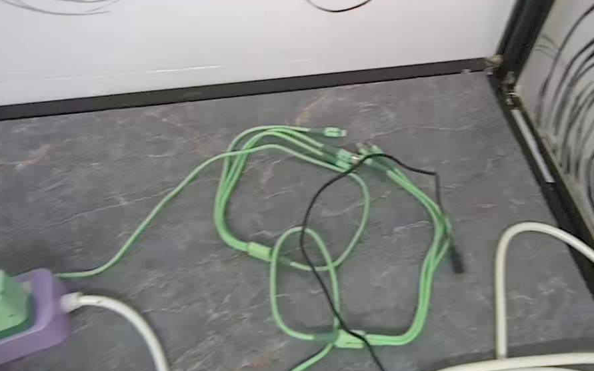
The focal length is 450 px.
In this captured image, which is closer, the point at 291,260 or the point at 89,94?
the point at 291,260

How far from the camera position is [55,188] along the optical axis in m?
0.453

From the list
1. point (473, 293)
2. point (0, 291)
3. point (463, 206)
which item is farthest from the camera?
point (463, 206)

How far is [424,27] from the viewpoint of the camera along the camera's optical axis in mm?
508

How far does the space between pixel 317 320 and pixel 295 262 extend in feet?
0.163

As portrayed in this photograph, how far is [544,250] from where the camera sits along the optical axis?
1.280ft

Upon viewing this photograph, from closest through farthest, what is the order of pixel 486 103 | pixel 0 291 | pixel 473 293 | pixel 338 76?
pixel 0 291
pixel 473 293
pixel 486 103
pixel 338 76

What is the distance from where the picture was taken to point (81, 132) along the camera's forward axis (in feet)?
1.602

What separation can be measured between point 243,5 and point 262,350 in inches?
12.64

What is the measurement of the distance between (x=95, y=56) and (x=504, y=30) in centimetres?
47.5

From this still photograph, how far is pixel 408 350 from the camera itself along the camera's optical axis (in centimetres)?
35.4

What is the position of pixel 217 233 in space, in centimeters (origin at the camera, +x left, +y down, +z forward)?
(7.1, 4.0, 41.9)

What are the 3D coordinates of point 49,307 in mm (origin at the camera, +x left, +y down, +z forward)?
(185, 85, 358)

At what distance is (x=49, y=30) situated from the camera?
481 mm

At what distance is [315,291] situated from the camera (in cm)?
38.4

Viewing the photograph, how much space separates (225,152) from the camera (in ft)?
1.525

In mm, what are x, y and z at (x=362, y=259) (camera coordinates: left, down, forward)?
(-60, 61, 397)

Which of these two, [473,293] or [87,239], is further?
[87,239]

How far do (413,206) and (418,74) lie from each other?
18.8 centimetres

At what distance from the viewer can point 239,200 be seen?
1.429ft

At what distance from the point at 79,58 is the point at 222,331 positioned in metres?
0.330

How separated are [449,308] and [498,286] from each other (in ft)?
0.155

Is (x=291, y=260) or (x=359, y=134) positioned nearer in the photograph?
(x=291, y=260)
